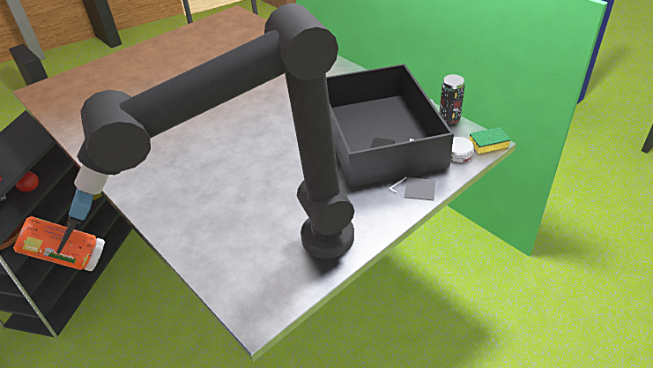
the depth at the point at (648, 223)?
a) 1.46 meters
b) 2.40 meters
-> b
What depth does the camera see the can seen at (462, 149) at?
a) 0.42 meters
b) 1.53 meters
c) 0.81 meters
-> b
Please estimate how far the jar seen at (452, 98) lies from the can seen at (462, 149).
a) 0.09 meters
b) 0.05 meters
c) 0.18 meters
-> c
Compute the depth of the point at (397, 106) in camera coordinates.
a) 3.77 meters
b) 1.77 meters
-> b
